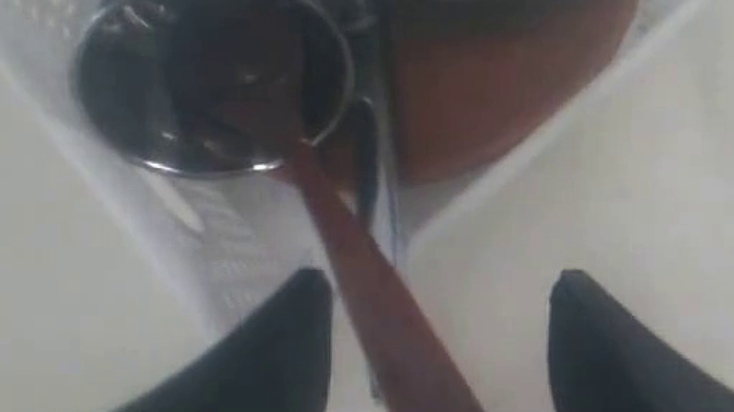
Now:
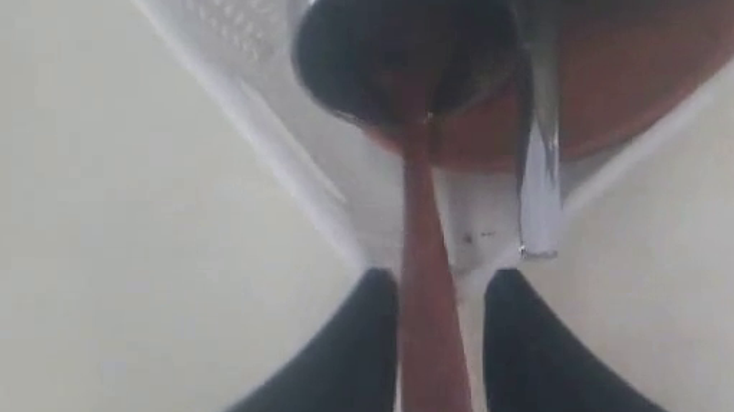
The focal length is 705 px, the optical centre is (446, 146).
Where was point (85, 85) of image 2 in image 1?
out of view
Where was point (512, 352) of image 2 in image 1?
on the gripper
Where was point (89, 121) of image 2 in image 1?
out of view
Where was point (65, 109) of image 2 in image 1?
out of view
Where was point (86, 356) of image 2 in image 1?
out of view
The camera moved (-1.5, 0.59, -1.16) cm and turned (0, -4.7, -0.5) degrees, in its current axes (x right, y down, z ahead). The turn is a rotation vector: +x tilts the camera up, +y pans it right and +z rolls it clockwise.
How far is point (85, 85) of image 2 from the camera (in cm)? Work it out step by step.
In image 1: out of view, so can't triangulate
Estimated depth ~ 30.2 cm
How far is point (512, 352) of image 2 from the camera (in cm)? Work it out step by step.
In image 1: it moves with the camera, so can't triangulate
Estimated depth ~ 8.9 cm
